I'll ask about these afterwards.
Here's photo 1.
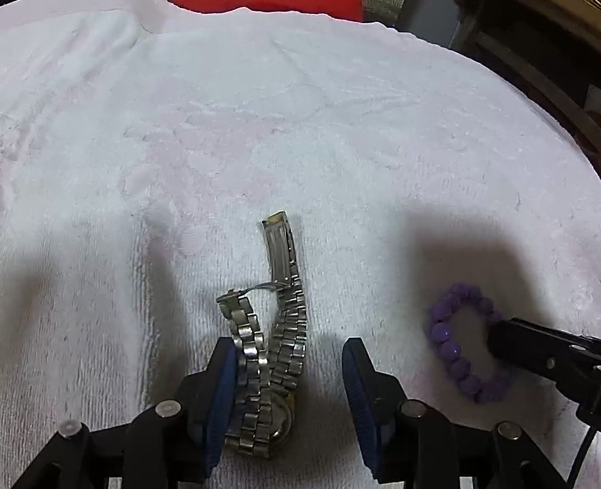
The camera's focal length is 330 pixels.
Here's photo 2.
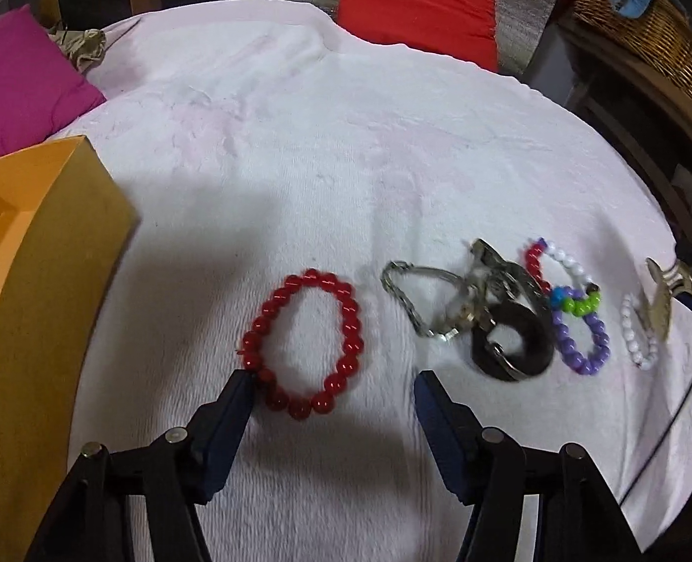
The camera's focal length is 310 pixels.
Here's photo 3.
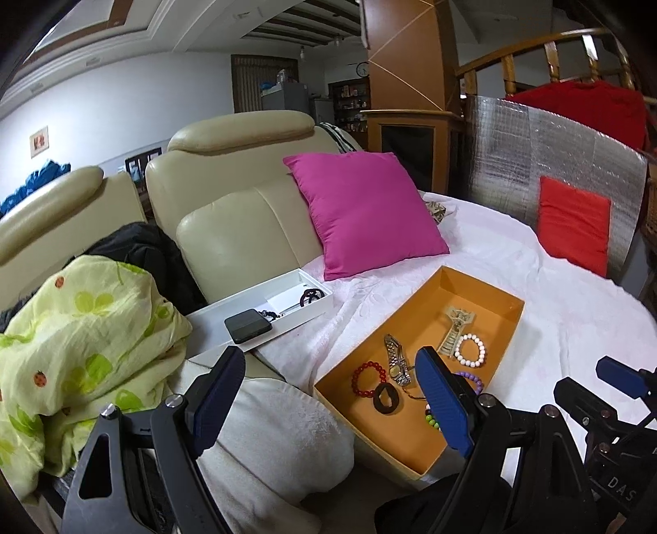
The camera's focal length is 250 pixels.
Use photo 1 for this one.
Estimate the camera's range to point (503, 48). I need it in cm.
70.3
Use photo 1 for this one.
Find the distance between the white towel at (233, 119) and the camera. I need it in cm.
20.2
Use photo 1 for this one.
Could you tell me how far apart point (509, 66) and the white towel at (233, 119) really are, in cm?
93.4
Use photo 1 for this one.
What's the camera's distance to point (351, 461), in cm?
10.1
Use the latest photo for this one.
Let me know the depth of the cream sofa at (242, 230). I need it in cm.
57.9
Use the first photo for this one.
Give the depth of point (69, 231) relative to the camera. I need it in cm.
13.8
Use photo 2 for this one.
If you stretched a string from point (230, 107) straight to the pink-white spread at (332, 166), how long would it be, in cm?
12.3
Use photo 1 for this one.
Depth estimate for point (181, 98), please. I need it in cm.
21.7
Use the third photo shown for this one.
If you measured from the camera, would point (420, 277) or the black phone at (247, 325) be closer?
black phone at (247, 325)
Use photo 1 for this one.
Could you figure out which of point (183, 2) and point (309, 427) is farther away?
point (183, 2)
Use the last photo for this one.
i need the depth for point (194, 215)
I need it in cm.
54.6
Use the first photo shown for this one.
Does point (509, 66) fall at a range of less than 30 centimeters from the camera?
nope
